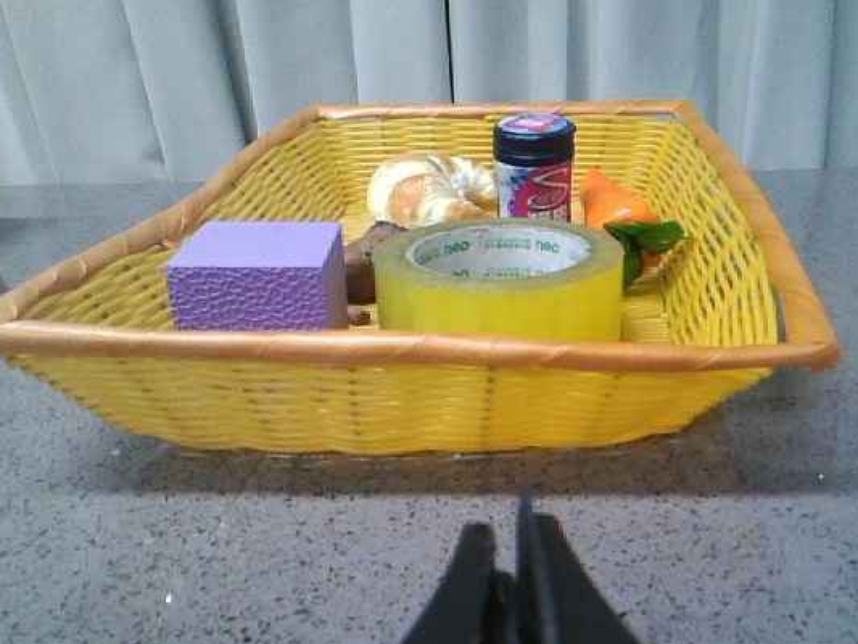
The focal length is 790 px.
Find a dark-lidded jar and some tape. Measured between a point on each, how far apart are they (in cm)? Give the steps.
Dark-lidded jar: pixel (532, 140), depth ≈ 44.8 cm
Tape: pixel (457, 295), depth ≈ 30.5 cm
Difference in the image plane ≈ 10.5 cm
Depth difference = 44.8 − 30.5 = 14.3 cm
Straight-line distance = √(difference in the image plane² + depth difference²) = √(10.5² + 14.3²) = 17.7 cm
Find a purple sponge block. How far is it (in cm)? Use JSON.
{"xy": [239, 274], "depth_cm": 30.9}
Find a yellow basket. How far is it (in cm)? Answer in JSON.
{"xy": [593, 403], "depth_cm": 27.7}
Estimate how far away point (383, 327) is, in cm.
33.8
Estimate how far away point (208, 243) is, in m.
0.329
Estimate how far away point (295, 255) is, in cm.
32.0
